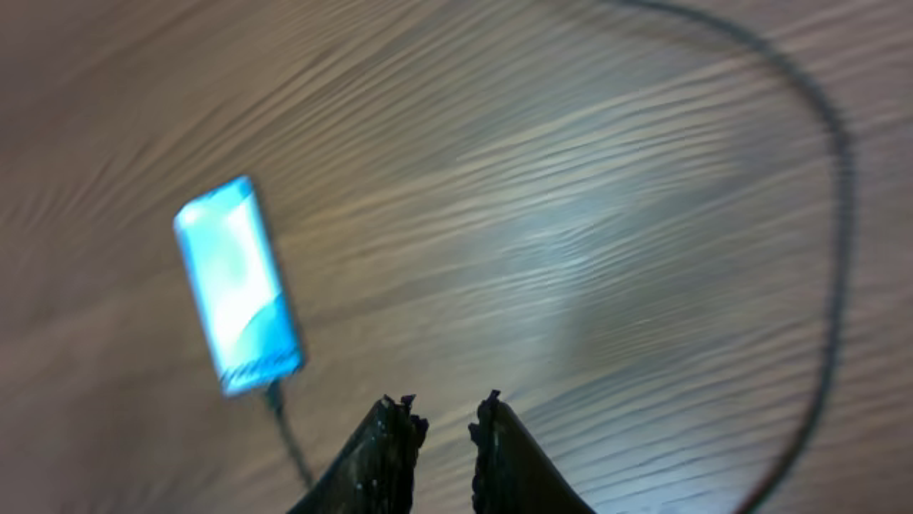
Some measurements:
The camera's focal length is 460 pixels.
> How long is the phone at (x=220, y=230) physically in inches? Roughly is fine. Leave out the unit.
6
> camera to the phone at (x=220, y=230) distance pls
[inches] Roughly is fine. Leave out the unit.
14
